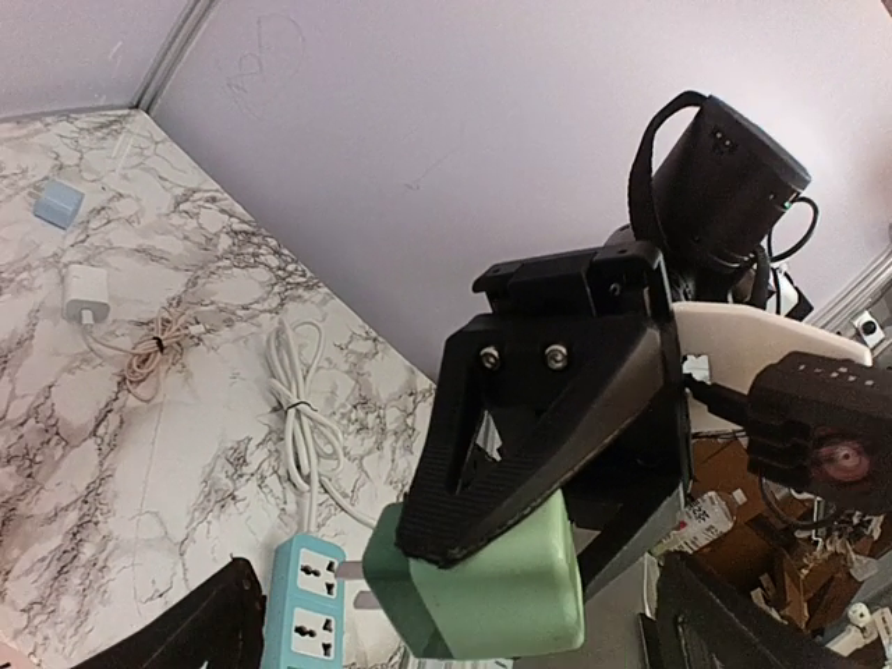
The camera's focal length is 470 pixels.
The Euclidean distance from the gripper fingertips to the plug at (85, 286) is 395 mm.
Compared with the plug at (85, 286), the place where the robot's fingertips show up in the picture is lower.
